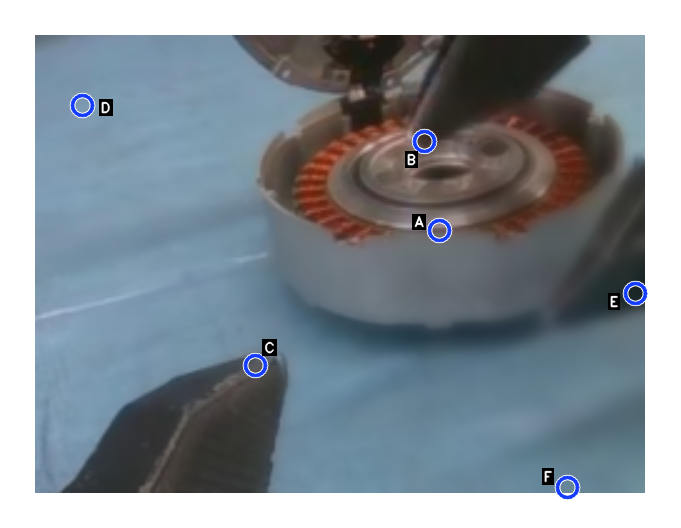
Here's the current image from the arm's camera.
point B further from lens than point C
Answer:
yes
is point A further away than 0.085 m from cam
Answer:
yes
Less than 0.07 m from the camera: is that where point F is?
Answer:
no
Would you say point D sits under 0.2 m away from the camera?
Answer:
no
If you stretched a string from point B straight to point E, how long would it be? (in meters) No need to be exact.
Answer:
0.08
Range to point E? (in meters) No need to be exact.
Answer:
0.16
